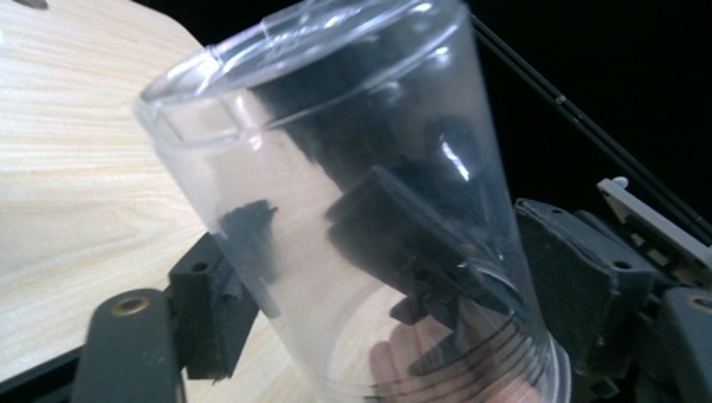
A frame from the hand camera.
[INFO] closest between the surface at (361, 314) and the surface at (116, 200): surface at (361, 314)
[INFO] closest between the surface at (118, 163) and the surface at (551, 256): surface at (551, 256)
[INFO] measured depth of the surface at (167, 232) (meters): 0.246
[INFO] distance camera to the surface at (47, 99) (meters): 0.258
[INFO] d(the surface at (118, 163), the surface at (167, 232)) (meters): 0.067
